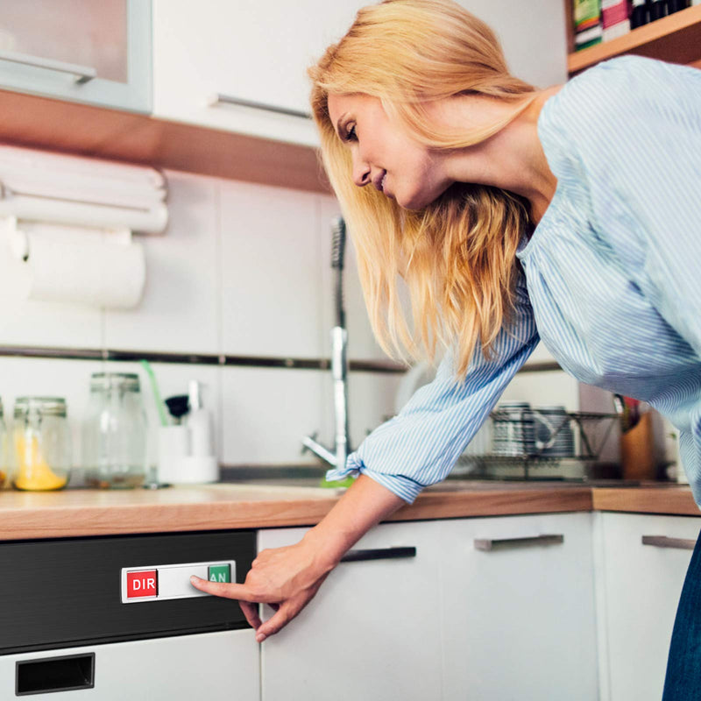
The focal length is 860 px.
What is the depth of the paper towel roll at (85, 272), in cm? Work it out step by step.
Opposite edges: (13, 254), (146, 264)
True size ≈ 23.4 cm
Size in the image = √((146 − 13)² + (264 − 254)²) = 133 px
Distance from the camera = focal length × true size / size in the image = 860 × 23.4 / 133 = 151.3 cm
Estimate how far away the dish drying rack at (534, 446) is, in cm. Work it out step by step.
Opposite edges: (457, 460), (614, 469)
True size ≈ 32.2 cm
Size in the image = √((614 − 457)² + (469 − 460)²) = 157 px
Distance from the camera = focal length × true size / size in the image = 860 × 32.2 / 157 = 176.4 cm
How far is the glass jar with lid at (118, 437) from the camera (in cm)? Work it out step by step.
Opposite edges: (115, 373), (114, 488)
True size ≈ 20.6 cm
Size in the image = √((115 − 114)² + (488 − 373)²) = 115 px
Distance from the camera = focal length × true size / size in the image = 860 × 20.6 / 115 = 154.1 cm
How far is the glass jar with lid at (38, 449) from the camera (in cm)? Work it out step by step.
Opposite edges: (41, 396), (41, 491)
True size ≈ 15.7 cm
Size in the image = 491 − 396 = 95 px
Distance from the camera = focal length × true size / size in the image = 860 × 15.7 / 95 = 142.1 cm
